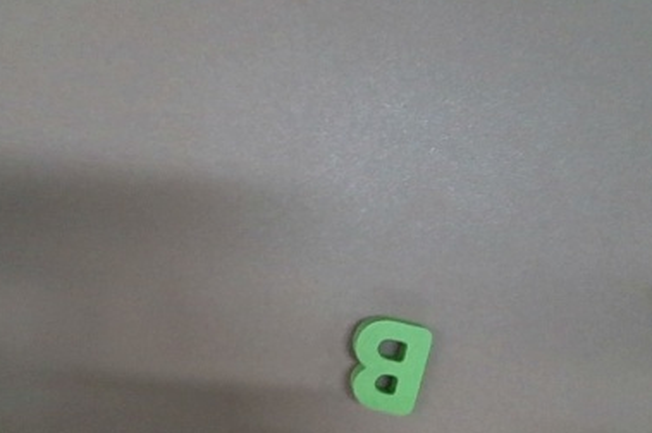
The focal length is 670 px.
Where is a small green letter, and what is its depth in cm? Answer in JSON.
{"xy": [391, 349], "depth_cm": 22.7}
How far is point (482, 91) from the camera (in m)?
0.22
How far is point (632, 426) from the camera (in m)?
0.23
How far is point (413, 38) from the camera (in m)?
0.22
